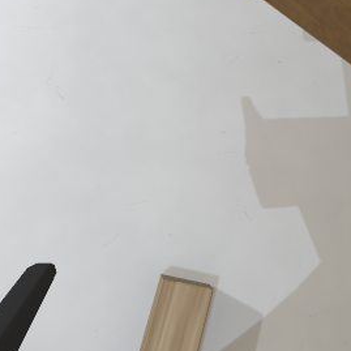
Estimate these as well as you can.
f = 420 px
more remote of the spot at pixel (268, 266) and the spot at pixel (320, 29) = The spot at pixel (320, 29).
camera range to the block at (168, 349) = 12.7 inches.
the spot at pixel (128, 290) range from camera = 13.5 inches.
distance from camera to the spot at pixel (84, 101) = 13.7 inches.
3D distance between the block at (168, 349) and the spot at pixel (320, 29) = 51.5 inches.
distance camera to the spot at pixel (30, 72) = 13.6 inches.
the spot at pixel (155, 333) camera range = 12.7 inches.
